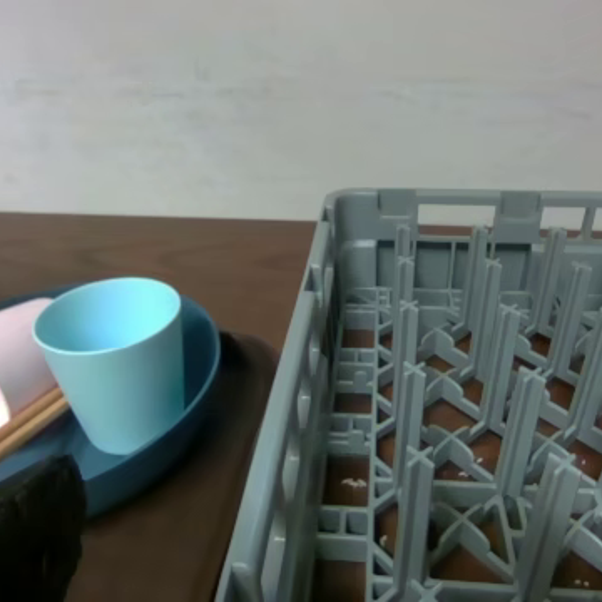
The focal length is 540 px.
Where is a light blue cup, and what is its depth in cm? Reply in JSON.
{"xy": [107, 328], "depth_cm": 31.3}
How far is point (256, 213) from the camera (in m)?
0.625
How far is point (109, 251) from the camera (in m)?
0.560
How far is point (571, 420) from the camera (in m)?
0.306
